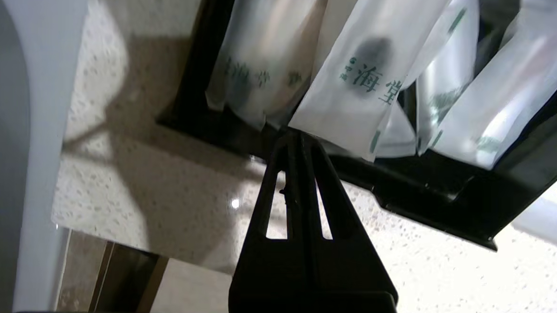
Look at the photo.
Which one is more distant from the lens: point <419, 252> or point <41, 32>?
a) point <419, 252> b) point <41, 32>
b) point <41, 32>
What distance separates point <463, 232> from the camera?
a) 344 millimeters b) 185 millimeters
b) 185 millimeters
Give me the depth of point <540, 136>.
a) 34 millimeters b) 182 millimeters c) 104 millimeters d) 59 millimeters
b) 182 millimeters
Tell me the distance from the viewpoint to point <517, 230>.
a) 249 millimeters b) 115 millimeters c) 53 millimeters
a) 249 millimeters
Out of point <14, 19> and point <74, 127>, which is closer in?
a) point <74, 127> b) point <14, 19>
a) point <74, 127>
how far away is point <41, 32> from point <14, 19>
a) 8 millimeters b) 4 millimeters c) 15 millimeters d) 31 millimeters
d) 31 millimeters
